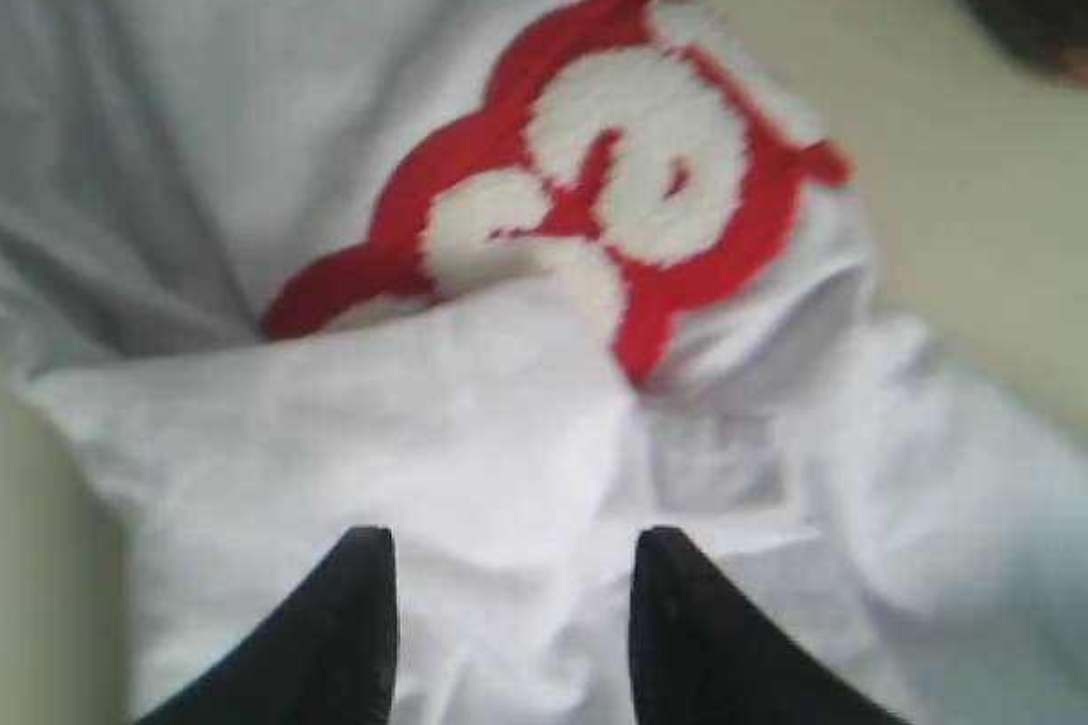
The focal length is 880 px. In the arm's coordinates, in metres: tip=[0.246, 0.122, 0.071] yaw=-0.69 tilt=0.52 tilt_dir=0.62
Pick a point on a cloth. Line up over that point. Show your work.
Cloth: pixel (176, 128)
Going straight down, the gripper lands at: (470, 554)
Error right in the image ≈ -0.064 m
Error up in the image ≈ 0.090 m
Image right, in the arm's axes = (cos(yaw), sin(yaw)) = (cos(-0.69), sin(-0.69)) = (0.771, -0.637)
Image up, in the arm's axes = (-sin(yaw), cos(yaw)) = (0.637, 0.771)
Move = error right * image right + error up * image up = -0.064 * (0.771, -0.637) + 0.090 * (0.637, 0.771) = (0.008, 0.110) m
New position = tip + move = (0.246, 0.122) + (0.008, 0.110) = (0.254, 0.232) m
Distance to move = sqrt(0.008^2 + 0.110^2) = 0.110 m
Lined up to begin with (within 0.02 m)? 0.110 >= 0.02, so no
